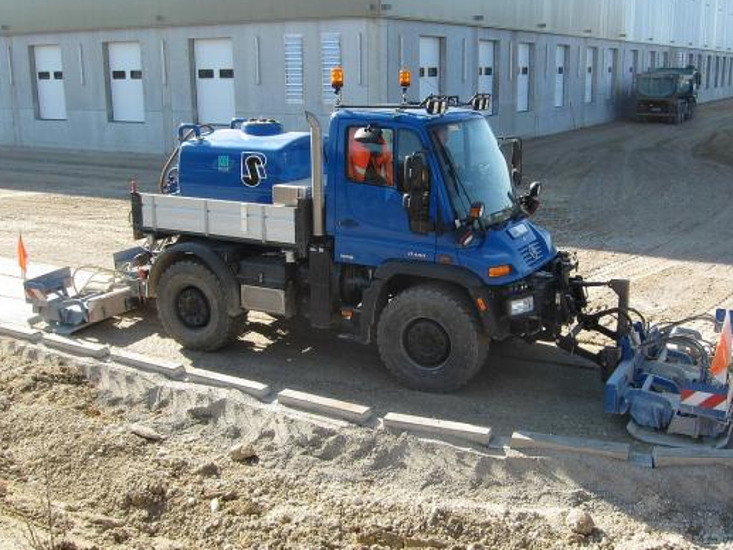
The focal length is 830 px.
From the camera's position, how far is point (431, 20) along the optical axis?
2507cm

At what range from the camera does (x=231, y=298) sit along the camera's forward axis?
8.72 metres

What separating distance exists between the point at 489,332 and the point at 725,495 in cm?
235

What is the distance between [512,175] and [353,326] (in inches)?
88.7

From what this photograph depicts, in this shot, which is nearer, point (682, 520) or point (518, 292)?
point (682, 520)

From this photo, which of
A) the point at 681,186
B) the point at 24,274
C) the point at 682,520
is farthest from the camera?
the point at 681,186

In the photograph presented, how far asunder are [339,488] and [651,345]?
10.7ft

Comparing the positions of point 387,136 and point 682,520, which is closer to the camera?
point 682,520

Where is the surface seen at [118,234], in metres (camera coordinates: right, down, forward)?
(-4.63, -0.75, 15.73)

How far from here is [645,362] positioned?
25.1 feet

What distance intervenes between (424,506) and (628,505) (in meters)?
1.54

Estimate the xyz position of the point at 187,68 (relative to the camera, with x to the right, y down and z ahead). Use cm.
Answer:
(-577, -667, 2718)

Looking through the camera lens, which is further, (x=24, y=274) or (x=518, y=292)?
(x=24, y=274)

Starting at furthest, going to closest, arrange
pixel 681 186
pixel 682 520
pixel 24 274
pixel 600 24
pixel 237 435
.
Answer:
pixel 600 24
pixel 681 186
pixel 24 274
pixel 237 435
pixel 682 520

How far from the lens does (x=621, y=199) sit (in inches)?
747

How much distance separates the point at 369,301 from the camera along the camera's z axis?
7.94 m

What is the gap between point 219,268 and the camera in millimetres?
8722

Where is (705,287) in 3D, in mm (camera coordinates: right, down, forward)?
(4883, 173, 11821)

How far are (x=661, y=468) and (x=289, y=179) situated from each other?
4.54 metres

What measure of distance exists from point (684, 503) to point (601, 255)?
803 cm

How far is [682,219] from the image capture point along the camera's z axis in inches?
660

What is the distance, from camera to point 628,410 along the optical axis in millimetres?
7065

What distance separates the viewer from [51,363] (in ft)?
29.1
